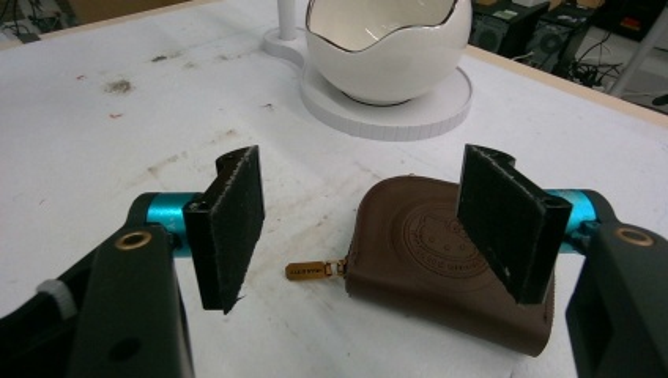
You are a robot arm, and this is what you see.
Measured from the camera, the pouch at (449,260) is 6.8 in away.
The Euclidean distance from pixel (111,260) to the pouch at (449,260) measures 5.9 in.
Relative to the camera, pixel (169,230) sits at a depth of 3.2 in.
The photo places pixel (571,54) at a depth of 59.1 in.
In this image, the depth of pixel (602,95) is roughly 13.8 in.
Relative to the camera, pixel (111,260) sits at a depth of 2.5 in.
